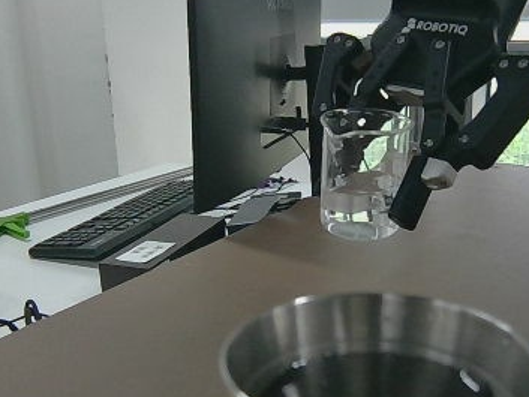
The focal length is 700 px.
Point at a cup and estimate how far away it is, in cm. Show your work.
Position in the image: (367, 141)
Edge pixels: (367, 110), (367, 240)
Size in pixels = 240 − 110 = 130 px
Real size ≈ 6.7 cm
Depth = focal length × real size ÷ size in pixels = 700 × 6.7 ÷ 130 = 36.1 cm
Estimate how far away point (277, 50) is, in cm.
111.1
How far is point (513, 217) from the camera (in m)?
0.99
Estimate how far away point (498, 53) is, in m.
0.35
